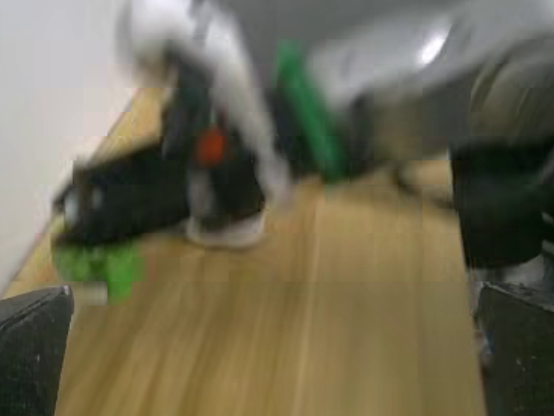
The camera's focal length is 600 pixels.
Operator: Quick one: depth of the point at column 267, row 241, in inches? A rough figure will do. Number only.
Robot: 17
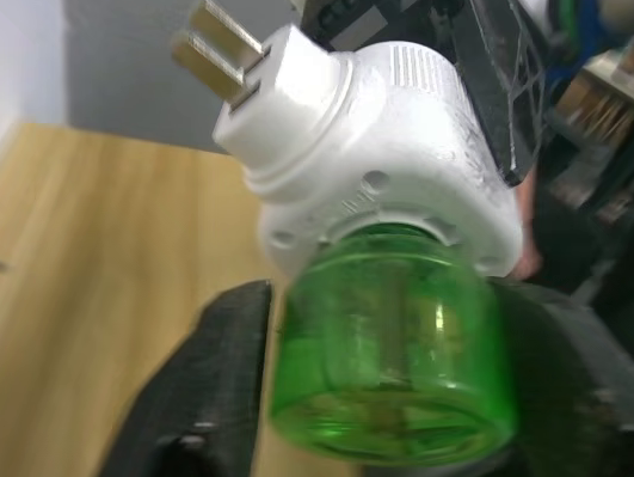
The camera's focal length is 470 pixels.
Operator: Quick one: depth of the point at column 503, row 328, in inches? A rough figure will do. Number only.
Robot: 3
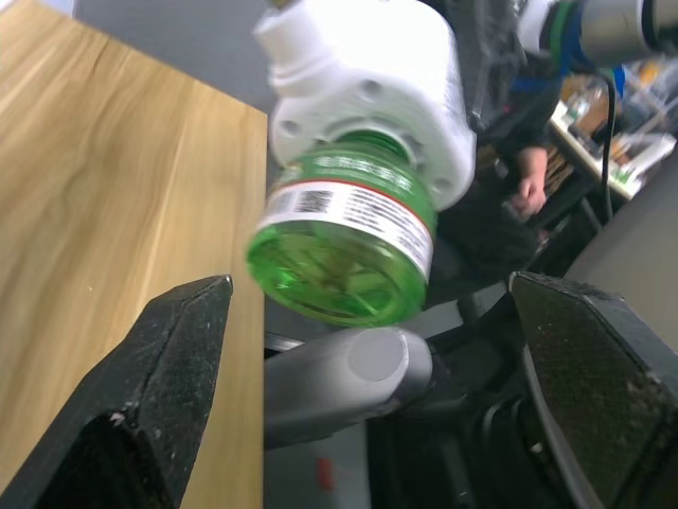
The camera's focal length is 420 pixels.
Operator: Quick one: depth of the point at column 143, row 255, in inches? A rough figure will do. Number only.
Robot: 11
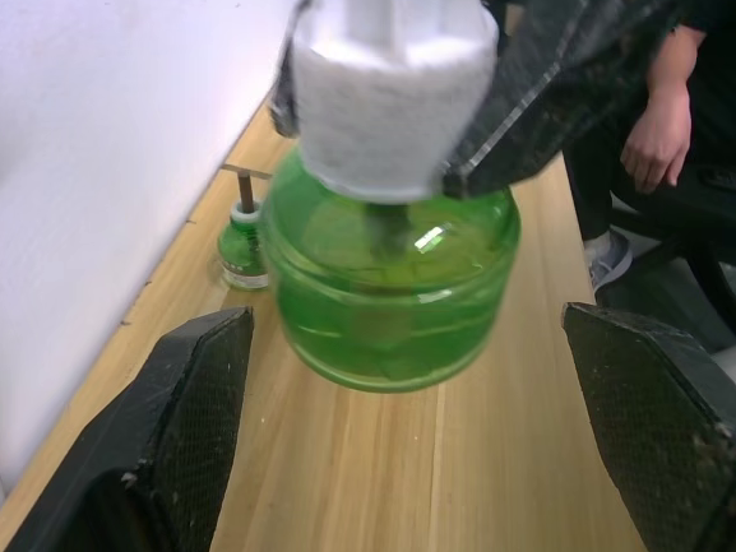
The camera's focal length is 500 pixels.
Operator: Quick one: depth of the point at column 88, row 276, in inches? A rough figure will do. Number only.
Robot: 11
